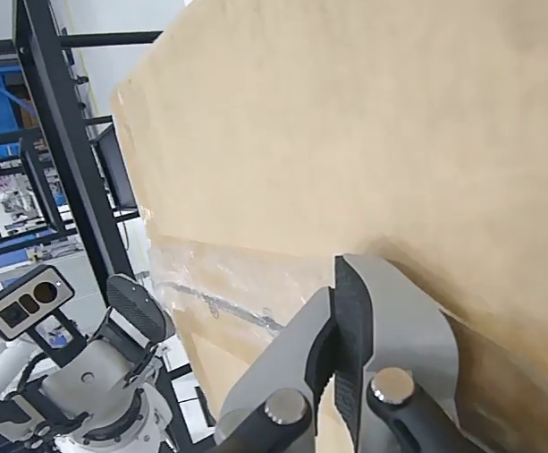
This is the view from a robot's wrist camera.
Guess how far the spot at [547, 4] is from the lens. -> 6.5 cm
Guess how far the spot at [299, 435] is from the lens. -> 7.6 cm
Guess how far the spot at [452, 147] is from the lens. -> 8.4 cm
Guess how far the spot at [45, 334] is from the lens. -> 41.2 cm
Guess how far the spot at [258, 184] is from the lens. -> 15.6 cm
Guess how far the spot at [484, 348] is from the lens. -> 9.4 cm
